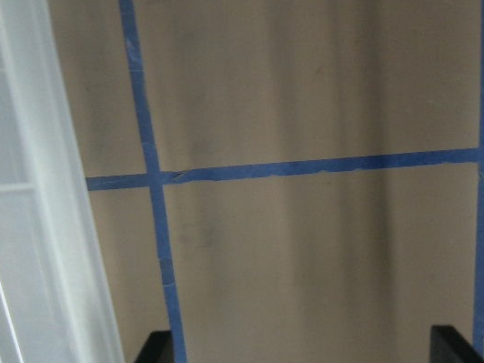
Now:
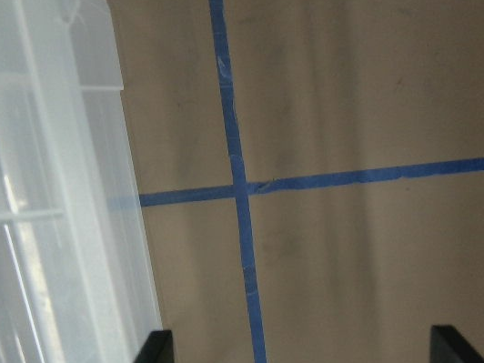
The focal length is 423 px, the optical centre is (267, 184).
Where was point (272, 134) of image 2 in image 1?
[185, 122]
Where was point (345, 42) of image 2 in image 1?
[260, 26]
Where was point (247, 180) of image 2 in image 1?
[161, 169]
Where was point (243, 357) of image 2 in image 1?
hidden
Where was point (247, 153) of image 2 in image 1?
[159, 141]
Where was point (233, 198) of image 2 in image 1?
[147, 188]
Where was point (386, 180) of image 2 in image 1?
[305, 174]
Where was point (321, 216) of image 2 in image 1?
[238, 208]
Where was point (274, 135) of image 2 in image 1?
[187, 123]
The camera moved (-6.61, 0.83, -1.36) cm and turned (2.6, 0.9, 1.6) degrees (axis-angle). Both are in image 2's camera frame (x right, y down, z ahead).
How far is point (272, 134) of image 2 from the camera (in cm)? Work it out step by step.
In image 1: (185, 122)
Lens distortion: small
Corrected for the turn = (185, 122) rotated by (-2.6, -0.9, -1.6) degrees = (177, 144)
Parallax in x = 177 − 272 = -95 px
Pixels from centre = 177 − 267 = -90 px
Depth = (focal length × move right − pixels from centre × move ahead) / parallax = (423 × (-6.61) − (-90) × (-1.36)) / (-95) = (-2796.03 − 122.4) / (-95) = -2918.43 / (-95) = 30.7 cm
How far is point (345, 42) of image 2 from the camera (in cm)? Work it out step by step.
In image 1: (260, 26)
Lens distortion: small
Corrected for the turn = (260, 26) rotated by (-2.6, -0.9, -1.6) degrees = (249, 48)
Parallax in x = 249 − 345 = -96 px
Pixels from centre = 249 − 267 = -18 px
Depth = (focal length × move right − pixels from centre × move ahead) / parallax = (423 × (-6.61) − (-18) × (-1.36)) / (-96) = (-2796.03 − 24.48) / (-96) = -2820.51 / (-96) = 29.4 cm
